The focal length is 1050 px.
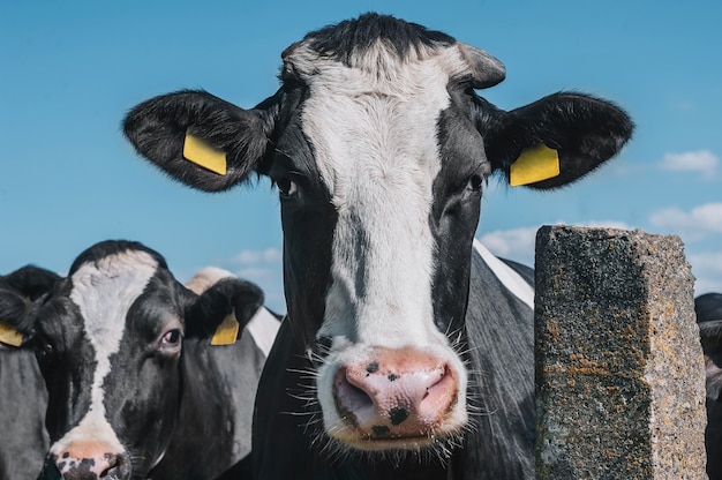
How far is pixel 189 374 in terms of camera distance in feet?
25.2

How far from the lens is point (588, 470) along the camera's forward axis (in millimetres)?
2908

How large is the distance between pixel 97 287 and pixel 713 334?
4.00m

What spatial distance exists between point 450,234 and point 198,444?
432 centimetres

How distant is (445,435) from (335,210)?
96cm

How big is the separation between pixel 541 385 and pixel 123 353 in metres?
4.32

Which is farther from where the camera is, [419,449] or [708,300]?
[708,300]

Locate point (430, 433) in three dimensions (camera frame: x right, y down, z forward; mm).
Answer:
(224, 621, 3367)

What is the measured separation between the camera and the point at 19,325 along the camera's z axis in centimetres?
757

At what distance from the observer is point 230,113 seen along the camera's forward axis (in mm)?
4441

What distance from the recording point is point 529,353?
515 centimetres

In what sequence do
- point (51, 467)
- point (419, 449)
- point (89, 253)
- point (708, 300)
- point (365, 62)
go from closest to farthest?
point (419, 449) < point (365, 62) < point (51, 467) < point (89, 253) < point (708, 300)

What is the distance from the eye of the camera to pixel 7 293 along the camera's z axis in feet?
24.8

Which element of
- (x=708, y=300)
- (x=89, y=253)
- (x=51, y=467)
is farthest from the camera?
(x=708, y=300)

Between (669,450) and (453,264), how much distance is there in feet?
4.16

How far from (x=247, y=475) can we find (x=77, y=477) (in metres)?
1.88

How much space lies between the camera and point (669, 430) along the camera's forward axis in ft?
9.58

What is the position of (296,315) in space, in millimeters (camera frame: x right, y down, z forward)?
(-260, 306, 4246)

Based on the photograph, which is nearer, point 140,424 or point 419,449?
point 419,449

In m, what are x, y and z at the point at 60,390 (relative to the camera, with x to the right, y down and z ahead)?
(-1.92, 0.96, 6.69)

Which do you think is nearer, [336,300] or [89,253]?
[336,300]

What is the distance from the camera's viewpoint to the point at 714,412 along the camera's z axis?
21.7 ft

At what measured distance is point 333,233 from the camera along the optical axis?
3881 mm
